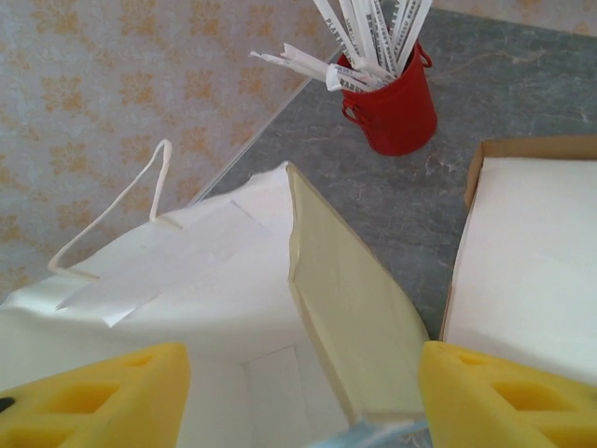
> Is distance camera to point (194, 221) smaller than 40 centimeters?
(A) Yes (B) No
A
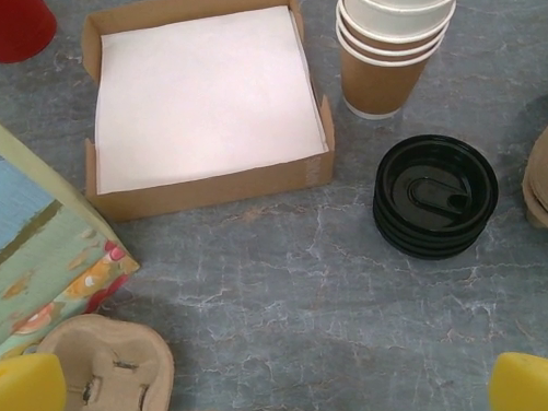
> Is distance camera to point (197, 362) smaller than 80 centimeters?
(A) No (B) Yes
B
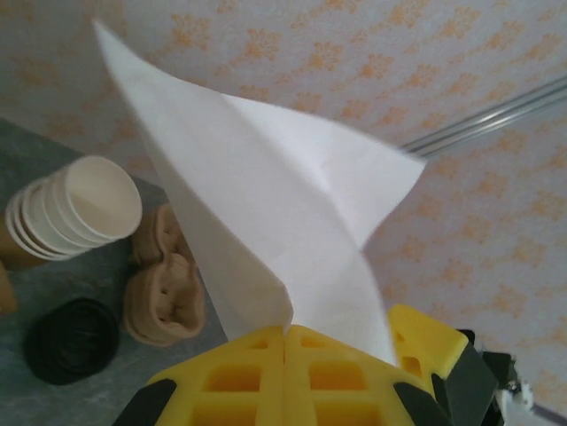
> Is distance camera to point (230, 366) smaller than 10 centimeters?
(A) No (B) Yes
B
